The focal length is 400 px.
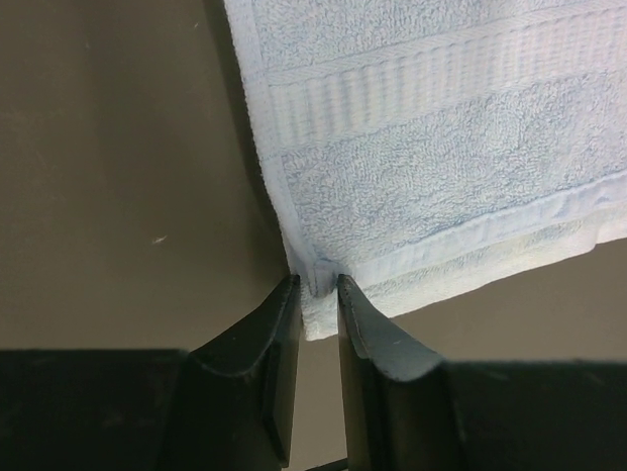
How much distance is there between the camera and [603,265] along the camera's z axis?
8.04 inches

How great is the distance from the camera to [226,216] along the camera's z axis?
133mm

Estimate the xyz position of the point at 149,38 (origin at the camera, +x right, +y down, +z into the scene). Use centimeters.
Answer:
(-4.4, -5.3, 10.5)

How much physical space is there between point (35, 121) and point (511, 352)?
0.764 ft

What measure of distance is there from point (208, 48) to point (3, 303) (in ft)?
0.335

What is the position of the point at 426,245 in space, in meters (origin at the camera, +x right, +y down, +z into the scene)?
(0.045, 0.004, 0.157)

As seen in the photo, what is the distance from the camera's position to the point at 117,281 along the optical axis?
13.2cm

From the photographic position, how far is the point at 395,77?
124 mm

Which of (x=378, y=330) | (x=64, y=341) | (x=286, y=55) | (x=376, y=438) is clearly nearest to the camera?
(x=376, y=438)

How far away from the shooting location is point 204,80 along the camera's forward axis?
11.3 centimetres

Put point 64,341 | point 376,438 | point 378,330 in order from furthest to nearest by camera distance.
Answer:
1. point 64,341
2. point 378,330
3. point 376,438

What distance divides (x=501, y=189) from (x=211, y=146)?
0.112 meters

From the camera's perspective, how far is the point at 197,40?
10.9 cm

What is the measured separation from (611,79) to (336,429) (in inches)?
7.68

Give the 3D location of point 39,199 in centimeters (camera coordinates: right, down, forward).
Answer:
(-8.0, -1.0, 11.4)

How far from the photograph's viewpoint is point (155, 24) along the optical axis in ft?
0.342

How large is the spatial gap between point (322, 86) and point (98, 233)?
83 millimetres

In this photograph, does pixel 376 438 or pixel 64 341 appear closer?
pixel 376 438

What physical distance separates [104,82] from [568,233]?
0.193 m

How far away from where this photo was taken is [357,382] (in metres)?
0.062

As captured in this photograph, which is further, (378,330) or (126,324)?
(126,324)

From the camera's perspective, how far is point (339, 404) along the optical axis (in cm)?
19.3

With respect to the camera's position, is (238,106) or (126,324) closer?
(238,106)
